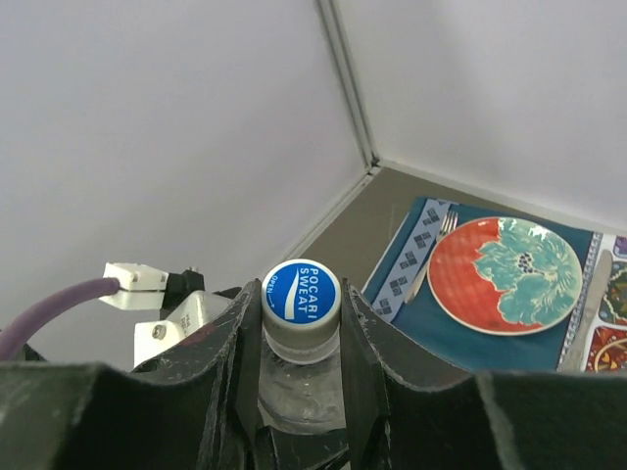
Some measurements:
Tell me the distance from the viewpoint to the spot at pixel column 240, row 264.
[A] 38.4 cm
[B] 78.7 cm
[B] 78.7 cm
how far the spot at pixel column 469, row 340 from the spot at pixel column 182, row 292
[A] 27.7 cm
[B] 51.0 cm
[B] 51.0 cm
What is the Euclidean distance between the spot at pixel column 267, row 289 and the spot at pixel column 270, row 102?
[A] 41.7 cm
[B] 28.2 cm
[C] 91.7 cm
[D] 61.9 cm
[D] 61.9 cm
